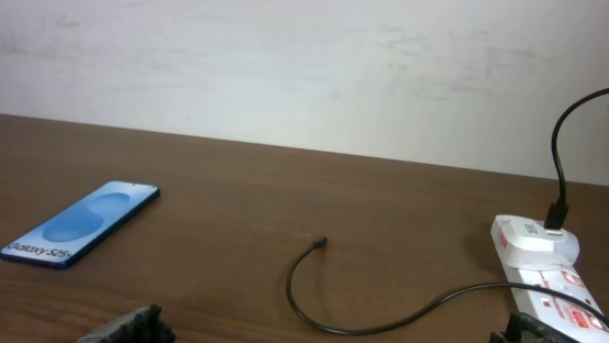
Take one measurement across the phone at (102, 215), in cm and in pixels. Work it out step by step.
Actual size ≈ 15.4 cm
Edges: (26, 263), (150, 186)
Size in the image = √((150 - 26)² + (263 - 186)²) = 146 px
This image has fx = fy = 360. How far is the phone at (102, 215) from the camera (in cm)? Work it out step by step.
Distance = focal length × actual size / size in the image = 360 × 15.4 / 146 = 38.0 cm
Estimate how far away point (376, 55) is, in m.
0.546
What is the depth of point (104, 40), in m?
0.589
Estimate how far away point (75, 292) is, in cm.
31.2
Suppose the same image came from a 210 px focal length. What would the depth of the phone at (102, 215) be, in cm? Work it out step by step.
Distance = focal length × actual size / size in the image = 210 × 15.4 / 146 = 22.2 cm
